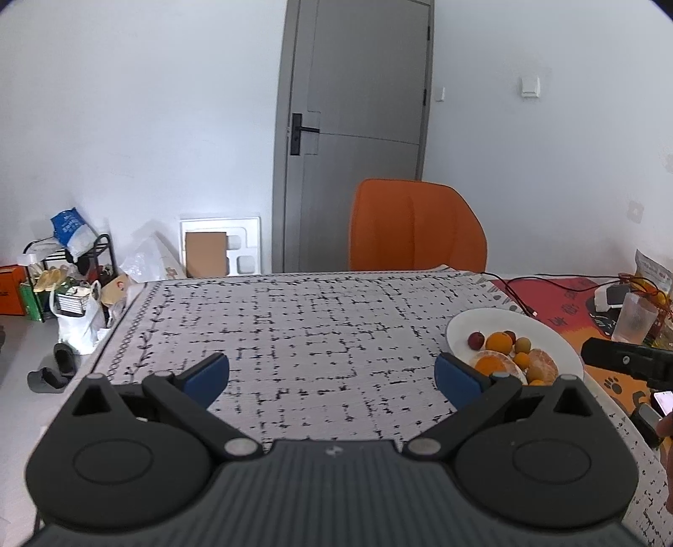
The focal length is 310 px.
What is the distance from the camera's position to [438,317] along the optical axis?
472mm

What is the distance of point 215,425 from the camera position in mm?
66

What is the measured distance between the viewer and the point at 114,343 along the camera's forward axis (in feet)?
1.116

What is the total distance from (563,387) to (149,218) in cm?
189.1

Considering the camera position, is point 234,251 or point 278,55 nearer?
point 278,55

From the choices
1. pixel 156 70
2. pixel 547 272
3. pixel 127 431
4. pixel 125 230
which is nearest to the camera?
pixel 127 431

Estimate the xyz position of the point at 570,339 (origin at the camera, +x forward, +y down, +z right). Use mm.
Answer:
(439, 105, 426)

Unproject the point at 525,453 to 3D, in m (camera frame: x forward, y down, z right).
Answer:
(0.050, 0.037, 0.041)

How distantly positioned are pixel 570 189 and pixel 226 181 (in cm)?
160.4

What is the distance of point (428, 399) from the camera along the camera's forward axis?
12.48 inches

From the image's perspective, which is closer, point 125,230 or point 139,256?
point 139,256

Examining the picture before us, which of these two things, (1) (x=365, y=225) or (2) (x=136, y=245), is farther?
(2) (x=136, y=245)

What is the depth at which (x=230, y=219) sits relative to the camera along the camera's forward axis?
5.406 ft

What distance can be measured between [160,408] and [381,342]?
35.1cm

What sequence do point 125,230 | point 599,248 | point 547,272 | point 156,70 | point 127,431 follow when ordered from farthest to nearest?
point 125,230 → point 156,70 → point 547,272 → point 599,248 → point 127,431

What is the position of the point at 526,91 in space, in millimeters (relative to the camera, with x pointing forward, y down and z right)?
(870, -733, 745)

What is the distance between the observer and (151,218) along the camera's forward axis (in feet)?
5.067

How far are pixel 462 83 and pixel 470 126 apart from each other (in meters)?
0.252

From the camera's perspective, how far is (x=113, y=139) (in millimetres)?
1285

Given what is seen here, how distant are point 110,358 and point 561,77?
141.6 centimetres

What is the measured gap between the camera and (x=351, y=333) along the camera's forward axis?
1.378 feet

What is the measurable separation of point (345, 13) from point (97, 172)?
5.465ft

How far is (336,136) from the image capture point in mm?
1593
